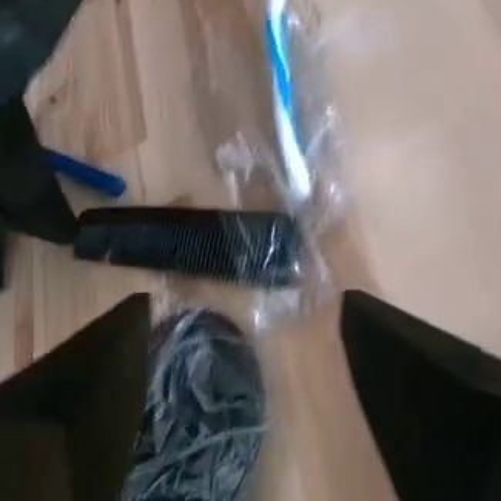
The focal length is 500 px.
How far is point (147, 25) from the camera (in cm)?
28.0
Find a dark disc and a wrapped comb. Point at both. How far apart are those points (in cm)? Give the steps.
Dark disc: at (198, 393), depth ≈ 16.8 cm
Wrapped comb: at (184, 239), depth ≈ 21.6 cm
Offset across the image ≈ 5.1 cm
Depth offset = 21.6 − 16.8 = 4.8 cm
Total distance = √(offset across the image² + depth offset²) = √(5.1² + 4.8²) = 7.0 cm
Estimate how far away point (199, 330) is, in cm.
17.8
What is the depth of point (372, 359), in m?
0.090
